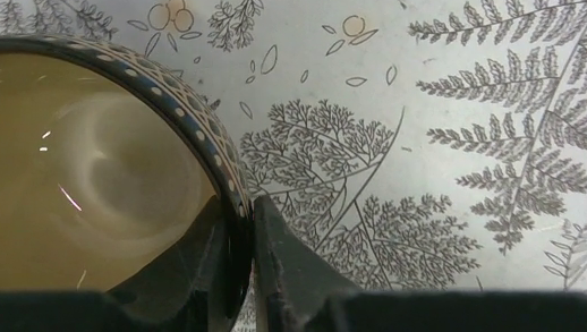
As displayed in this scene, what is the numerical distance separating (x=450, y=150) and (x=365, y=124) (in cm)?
3.1

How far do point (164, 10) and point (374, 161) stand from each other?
0.317ft

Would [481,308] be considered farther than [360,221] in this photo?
No

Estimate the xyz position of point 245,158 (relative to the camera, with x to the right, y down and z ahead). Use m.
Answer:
(-0.019, -0.003, 0.192)

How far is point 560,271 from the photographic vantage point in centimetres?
19.0

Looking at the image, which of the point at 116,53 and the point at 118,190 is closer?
the point at 116,53

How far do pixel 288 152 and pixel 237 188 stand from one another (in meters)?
0.069

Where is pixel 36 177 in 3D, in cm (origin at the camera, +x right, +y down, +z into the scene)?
(-8.9, 0.4, 16.2)

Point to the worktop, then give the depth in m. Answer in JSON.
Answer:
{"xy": [485, 40], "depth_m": 0.168}

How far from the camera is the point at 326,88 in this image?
0.180 meters

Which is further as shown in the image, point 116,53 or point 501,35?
point 501,35

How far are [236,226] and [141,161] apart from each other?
0.065m

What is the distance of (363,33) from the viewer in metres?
0.172

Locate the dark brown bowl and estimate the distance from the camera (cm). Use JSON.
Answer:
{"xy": [53, 176], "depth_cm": 16.6}

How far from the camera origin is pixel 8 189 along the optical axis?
0.512 ft

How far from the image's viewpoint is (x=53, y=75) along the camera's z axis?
14.1 cm

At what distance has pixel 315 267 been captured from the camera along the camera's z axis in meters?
0.091

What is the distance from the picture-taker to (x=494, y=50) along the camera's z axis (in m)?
0.169

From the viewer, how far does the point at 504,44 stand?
0.552 ft
